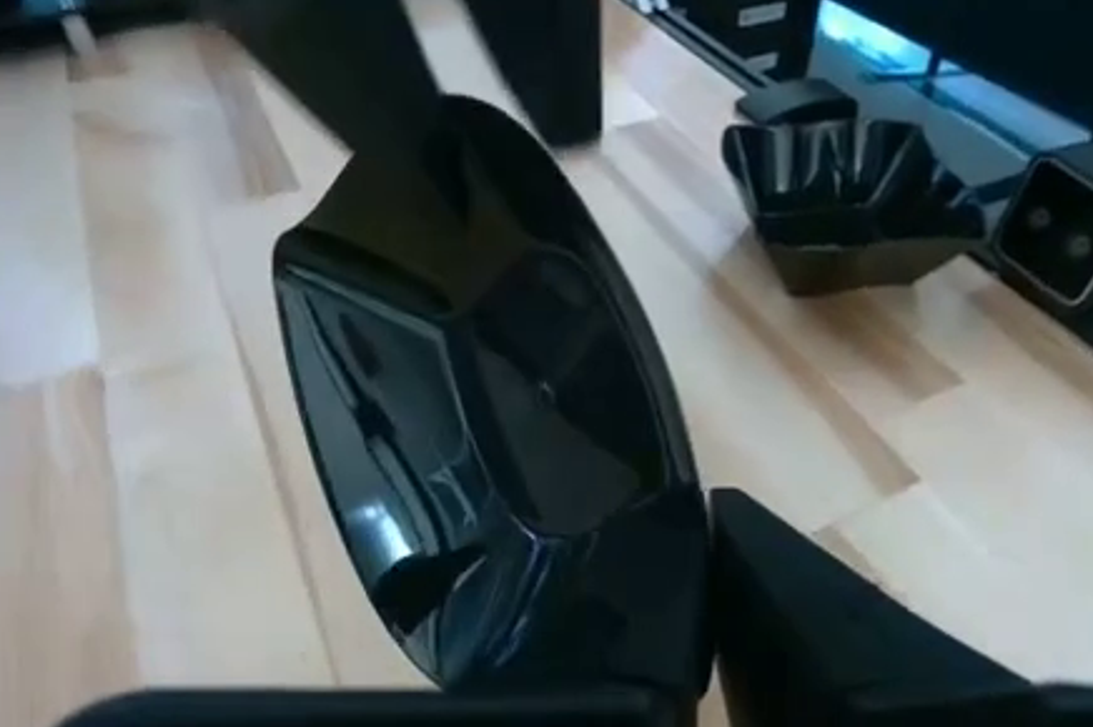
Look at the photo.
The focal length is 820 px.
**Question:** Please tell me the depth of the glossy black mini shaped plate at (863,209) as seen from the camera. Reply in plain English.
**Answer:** The camera is 32.6 centimetres from the glossy black mini shaped plate at (863,209).

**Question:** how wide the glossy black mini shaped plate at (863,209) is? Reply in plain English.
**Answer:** 8.7 centimetres

